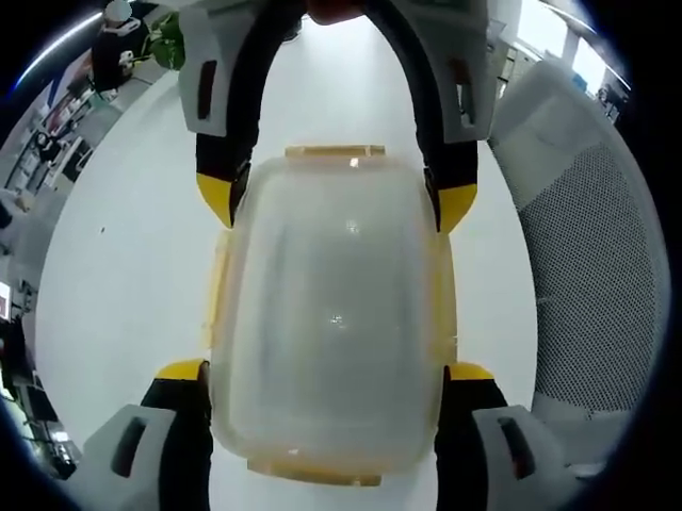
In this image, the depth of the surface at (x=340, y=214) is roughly 6.6 inches.
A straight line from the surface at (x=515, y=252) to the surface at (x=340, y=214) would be 6.8 inches long.
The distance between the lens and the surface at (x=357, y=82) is 11.2 inches.
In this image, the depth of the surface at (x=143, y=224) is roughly 8.4 inches.
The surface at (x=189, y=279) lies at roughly 7.1 inches from the camera.
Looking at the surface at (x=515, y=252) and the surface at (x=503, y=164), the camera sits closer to the surface at (x=515, y=252).
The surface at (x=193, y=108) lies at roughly 2.8 inches from the camera.
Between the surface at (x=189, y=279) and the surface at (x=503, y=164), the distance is 16.0 inches.
